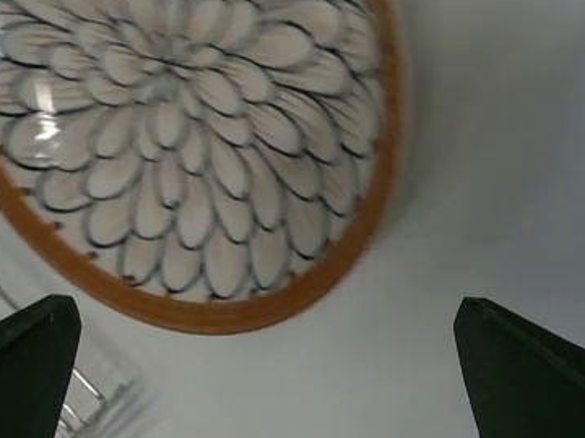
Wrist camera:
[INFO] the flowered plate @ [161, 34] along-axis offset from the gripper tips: 125 mm.
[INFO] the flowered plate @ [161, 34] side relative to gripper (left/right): Left.
